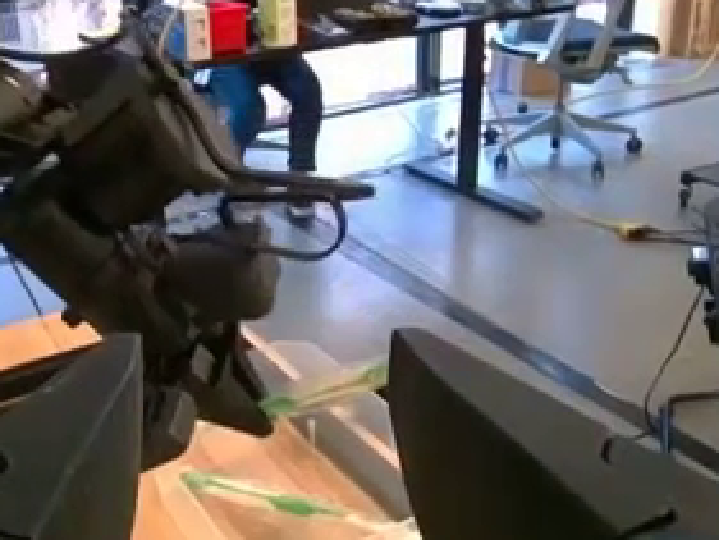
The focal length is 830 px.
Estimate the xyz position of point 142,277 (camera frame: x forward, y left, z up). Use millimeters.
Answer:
(429, 116, -4)

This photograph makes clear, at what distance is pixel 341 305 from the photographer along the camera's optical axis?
105.58 inches

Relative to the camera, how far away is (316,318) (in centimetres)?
260.9

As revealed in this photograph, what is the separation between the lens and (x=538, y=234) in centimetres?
318.3

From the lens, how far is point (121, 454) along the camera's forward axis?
8.5 cm

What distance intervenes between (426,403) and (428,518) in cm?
1.3

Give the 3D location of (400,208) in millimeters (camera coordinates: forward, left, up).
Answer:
(3412, -150, 251)

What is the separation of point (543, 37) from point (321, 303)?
1722 mm

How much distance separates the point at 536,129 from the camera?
3.86 metres

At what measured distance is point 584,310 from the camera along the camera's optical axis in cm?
267.1

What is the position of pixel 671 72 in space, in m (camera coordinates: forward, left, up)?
(5.209, -1.796, 1.170)

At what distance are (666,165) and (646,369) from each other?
1698mm

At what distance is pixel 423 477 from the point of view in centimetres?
9.7

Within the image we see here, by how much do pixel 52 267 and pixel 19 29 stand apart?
336.7cm

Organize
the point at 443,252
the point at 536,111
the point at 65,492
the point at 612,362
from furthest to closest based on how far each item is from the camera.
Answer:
the point at 536,111
the point at 443,252
the point at 612,362
the point at 65,492

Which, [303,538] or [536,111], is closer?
[303,538]

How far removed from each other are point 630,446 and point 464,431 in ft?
0.05

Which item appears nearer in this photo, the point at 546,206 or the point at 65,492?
the point at 65,492

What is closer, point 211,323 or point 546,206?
point 211,323

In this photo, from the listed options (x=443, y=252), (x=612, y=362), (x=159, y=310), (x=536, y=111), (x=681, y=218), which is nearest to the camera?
(x=159, y=310)

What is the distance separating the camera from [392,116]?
14.155ft

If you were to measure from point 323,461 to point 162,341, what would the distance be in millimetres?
219

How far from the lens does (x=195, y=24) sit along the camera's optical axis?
2252 millimetres
